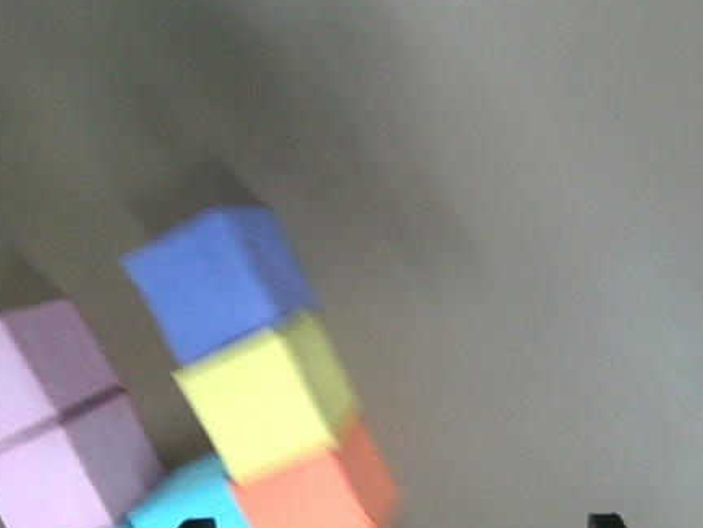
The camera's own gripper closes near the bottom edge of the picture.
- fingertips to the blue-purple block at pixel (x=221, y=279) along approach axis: 0.150 m
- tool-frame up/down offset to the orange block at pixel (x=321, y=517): 0.072 m down
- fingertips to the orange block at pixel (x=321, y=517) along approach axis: 0.148 m
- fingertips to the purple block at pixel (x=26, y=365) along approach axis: 0.164 m
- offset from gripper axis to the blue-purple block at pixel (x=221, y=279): 0.098 m left; 0.050 m up
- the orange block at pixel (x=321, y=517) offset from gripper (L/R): 0.051 m left
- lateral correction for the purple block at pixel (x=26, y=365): left
